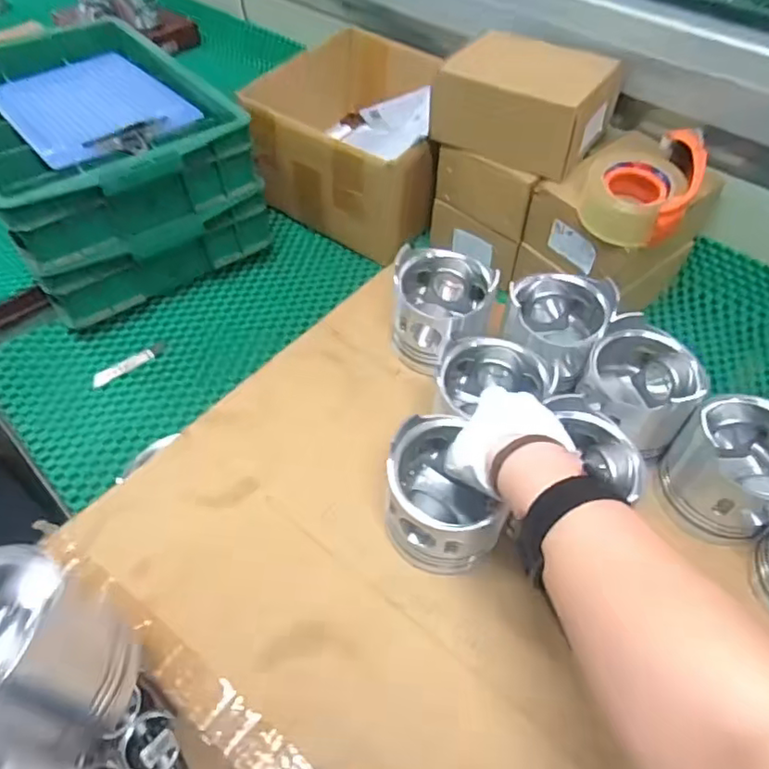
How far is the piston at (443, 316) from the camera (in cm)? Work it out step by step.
Edges: (433, 248), (433, 376)
True span ≈ 13.7 cm
Span in pixels = 376 - 248 = 128 px
Focal length ≈ 600 px
Distance = focal length × true span / span in pixels = 600 × 13.7 / 128 = 64.2 cm
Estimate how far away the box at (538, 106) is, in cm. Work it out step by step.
Edges: (436, 74), (608, 123)
True span ≈ 23.6 cm
Span in pixels = √((608 - 436)² + (123 - 74)²) = 179 px
Distance = focal length × true span / span in pixels = 600 × 23.6 / 179 = 79.1 cm
